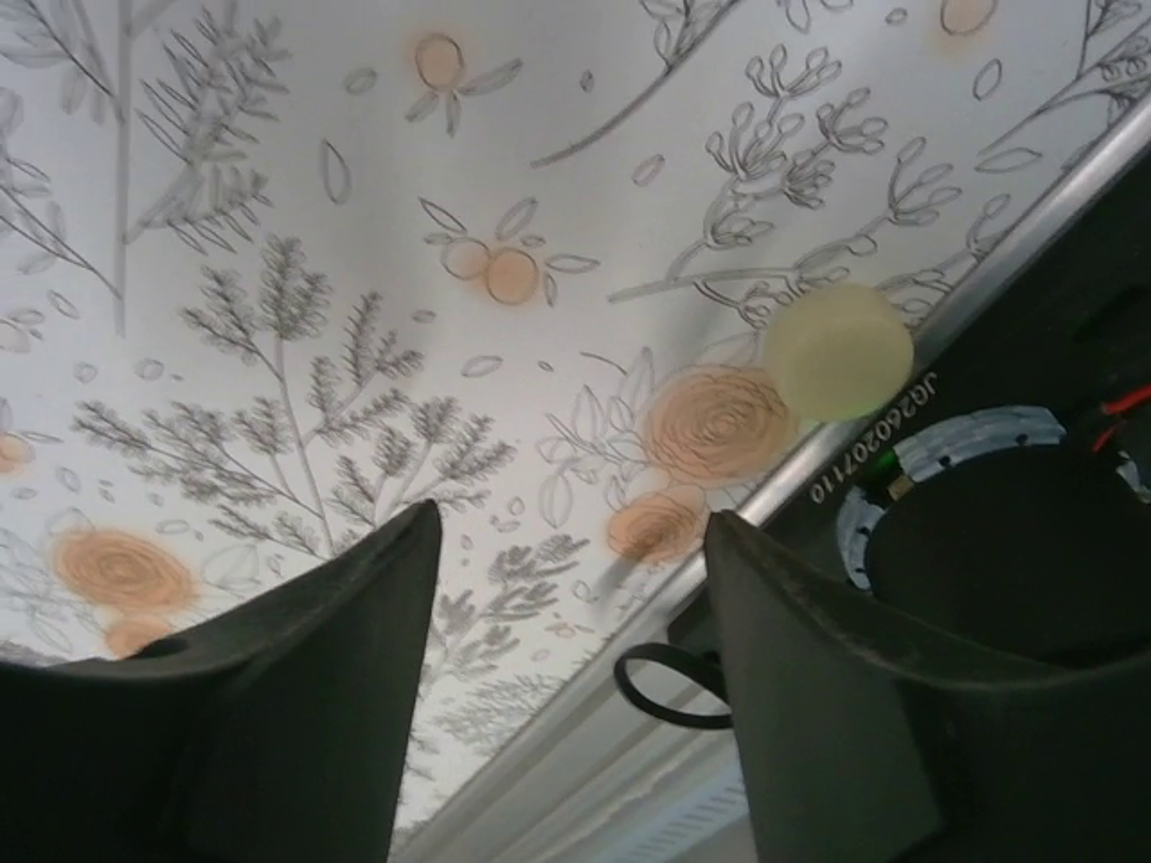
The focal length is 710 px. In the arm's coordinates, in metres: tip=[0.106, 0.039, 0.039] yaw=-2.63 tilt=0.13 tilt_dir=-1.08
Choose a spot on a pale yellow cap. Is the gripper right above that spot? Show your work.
Pale yellow cap: pixel (837, 351)
Spot straight below the gripper: (572, 415)
Offset right in the image ≈ 0.056 m
Offset up in the image ≈ 0.027 m
Image right, in the arm's axes = (cos(yaw), sin(yaw)) = (cos(-2.63), sin(-2.63)) = (-0.872, -0.490)
Image up, in the arm's axes = (-sin(yaw), cos(yaw)) = (0.490, -0.872)
Move = offset right · image right + offset up · image up = 0.056 · (-0.872, -0.490) + 0.027 · (0.490, -0.872) = (-0.036, -0.051) m
New position = tip + move = (0.106, 0.039) + (-0.036, -0.051) = (0.070, -0.012) m
Distance to move = √((-0.036)² + (-0.051)²) = 0.062 m
Lined up (within 0.02 m)? 0.062 ≥ 0.02, so no
